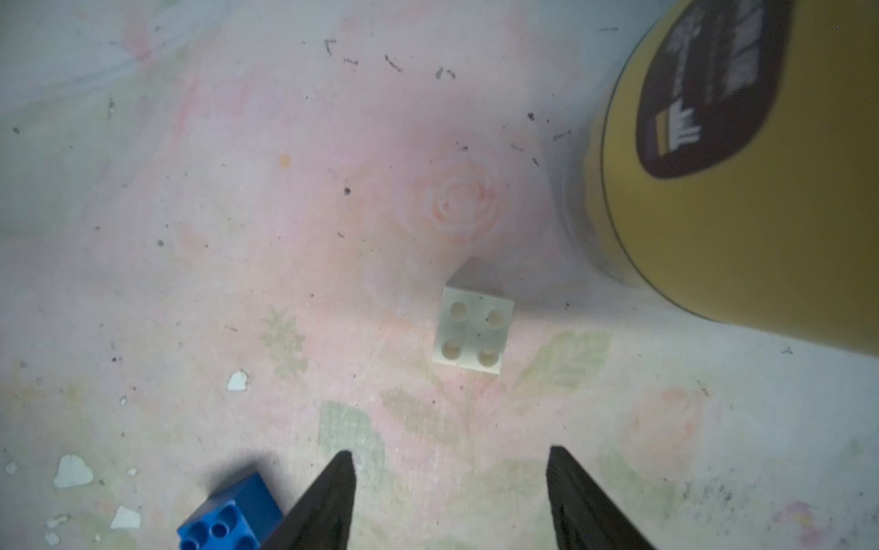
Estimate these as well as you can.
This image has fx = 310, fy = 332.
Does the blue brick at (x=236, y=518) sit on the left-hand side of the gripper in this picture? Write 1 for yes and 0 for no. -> 1
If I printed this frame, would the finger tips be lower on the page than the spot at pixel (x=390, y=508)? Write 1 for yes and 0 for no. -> 0.
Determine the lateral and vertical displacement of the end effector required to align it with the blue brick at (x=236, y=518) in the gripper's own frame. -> 0.10 m left, then 0.07 m down.
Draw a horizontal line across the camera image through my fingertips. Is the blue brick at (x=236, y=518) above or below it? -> Below.
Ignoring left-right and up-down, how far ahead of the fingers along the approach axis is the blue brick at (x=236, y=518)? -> Approx. 0.02 m.
